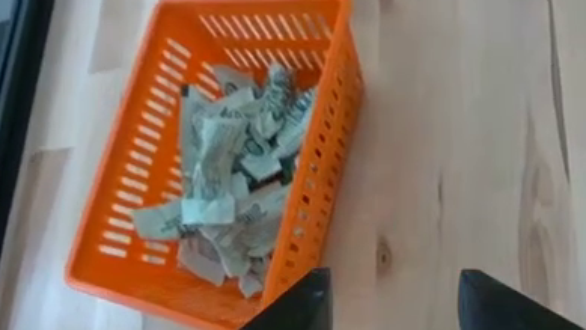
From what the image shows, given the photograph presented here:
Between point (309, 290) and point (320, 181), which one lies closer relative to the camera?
point (309, 290)

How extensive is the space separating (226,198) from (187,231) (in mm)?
28

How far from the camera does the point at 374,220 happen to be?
0.763 feet

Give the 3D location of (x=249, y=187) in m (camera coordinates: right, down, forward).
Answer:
(-0.021, 0.012, 0.246)

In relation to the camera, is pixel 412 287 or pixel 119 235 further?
pixel 119 235

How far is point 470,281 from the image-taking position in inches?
3.71

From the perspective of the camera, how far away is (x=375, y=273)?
0.22 metres

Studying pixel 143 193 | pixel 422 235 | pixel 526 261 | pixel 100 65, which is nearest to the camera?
pixel 526 261

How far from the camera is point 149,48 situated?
10.34 inches

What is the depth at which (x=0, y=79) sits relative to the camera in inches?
15.18

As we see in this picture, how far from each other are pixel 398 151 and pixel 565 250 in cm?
8.9

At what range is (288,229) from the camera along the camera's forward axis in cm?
19.1

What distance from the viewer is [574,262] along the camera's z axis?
0.605ft

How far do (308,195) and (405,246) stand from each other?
54 mm

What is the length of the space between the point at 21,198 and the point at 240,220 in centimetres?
20.6

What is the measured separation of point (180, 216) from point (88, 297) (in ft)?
0.34

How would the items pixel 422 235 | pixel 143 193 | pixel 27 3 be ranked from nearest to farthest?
pixel 422 235 → pixel 143 193 → pixel 27 3

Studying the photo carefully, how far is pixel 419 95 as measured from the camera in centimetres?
24.3

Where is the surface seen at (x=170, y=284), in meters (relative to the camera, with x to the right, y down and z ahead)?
(-0.061, 0.061, 0.253)

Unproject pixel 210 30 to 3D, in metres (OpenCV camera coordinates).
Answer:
(-0.043, -0.070, 0.272)

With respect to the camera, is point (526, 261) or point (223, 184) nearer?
point (526, 261)

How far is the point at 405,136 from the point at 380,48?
0.05 meters

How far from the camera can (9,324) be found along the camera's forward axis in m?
0.33
